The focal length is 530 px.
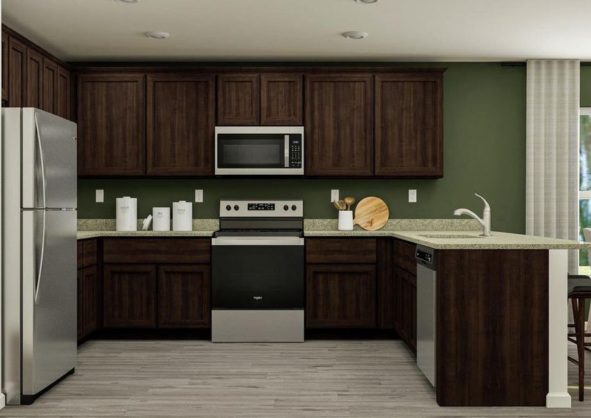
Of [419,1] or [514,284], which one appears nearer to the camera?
[514,284]

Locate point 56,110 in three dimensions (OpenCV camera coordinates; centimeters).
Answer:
(-192, -79, 427)

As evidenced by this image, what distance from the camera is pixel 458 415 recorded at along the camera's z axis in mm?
2787

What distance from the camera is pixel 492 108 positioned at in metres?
4.92

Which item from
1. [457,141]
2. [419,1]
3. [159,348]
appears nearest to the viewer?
[419,1]

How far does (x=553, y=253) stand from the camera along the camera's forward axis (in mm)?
2865

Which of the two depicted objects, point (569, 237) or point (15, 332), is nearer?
point (15, 332)

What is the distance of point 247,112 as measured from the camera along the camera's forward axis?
459 cm

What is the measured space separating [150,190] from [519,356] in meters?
3.42

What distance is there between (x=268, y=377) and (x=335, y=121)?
2248 mm

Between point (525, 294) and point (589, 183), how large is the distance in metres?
2.67

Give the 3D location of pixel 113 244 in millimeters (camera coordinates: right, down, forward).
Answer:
(-1495, 294, 4359)

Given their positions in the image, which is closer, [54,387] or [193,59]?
[54,387]

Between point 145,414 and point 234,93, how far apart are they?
275 cm

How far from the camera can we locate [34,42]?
4238 mm

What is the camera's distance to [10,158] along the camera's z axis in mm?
2953

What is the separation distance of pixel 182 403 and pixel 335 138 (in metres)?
2.54

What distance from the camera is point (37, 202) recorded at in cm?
298

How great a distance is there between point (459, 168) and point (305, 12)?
2184 millimetres

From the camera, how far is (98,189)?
4.92 m

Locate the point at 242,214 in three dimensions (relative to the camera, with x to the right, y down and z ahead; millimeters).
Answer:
(-481, 47, 4832)

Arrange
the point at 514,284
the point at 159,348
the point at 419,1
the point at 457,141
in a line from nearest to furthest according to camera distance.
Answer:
1. the point at 514,284
2. the point at 419,1
3. the point at 159,348
4. the point at 457,141

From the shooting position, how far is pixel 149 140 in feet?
15.0
